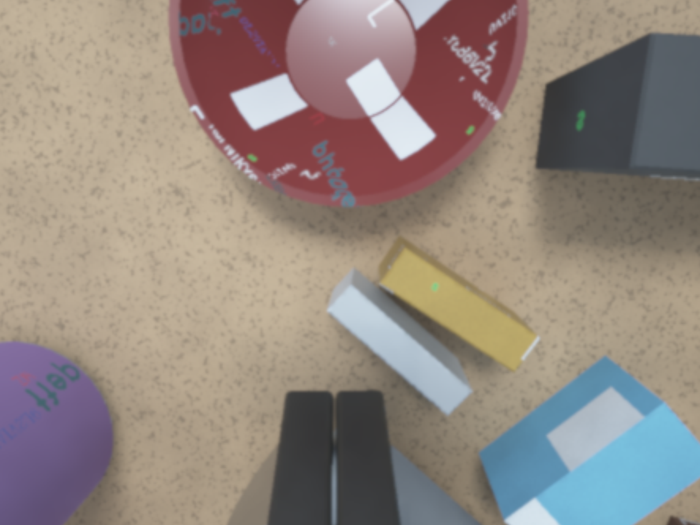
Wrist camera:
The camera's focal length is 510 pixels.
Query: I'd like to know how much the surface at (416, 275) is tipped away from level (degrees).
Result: 0
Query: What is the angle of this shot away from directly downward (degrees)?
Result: 11
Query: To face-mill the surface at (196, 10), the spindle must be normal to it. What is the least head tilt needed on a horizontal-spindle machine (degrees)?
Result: 33
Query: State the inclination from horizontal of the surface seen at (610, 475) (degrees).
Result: 0
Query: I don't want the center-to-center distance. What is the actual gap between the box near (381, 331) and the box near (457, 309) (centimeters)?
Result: 0.6
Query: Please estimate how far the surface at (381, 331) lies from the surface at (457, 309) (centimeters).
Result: 2.5
